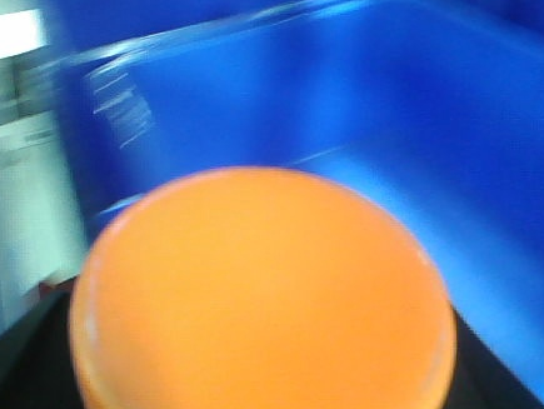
(1) what is distance of the spot at pixel (503, 238) to the camera
In mm, please.
Solution: 553 millimetres
(2) what depth is the spot at pixel (193, 325) at
In mm, please.
Solution: 78 millimetres
(3) Tell me how far into the scene the spot at pixel (380, 175) sits, measured from the camera. In mm, please.
Solution: 640 millimetres
(4) Which of the spot at pixel (403, 279) or the spot at pixel (407, 11) is the shorter distance from the camera?
Solution: the spot at pixel (403, 279)
(5) The spot at pixel (292, 278) is how far from the camera, in mm?
Solution: 84 millimetres
(6) What's the spatial distance between the spot at pixel (503, 238) and the spot at pixel (380, 175), in mm?
Solution: 136 millimetres
(7) What distance is the spot at pixel (53, 355) from the camera at, in mm?
Solution: 97 millimetres
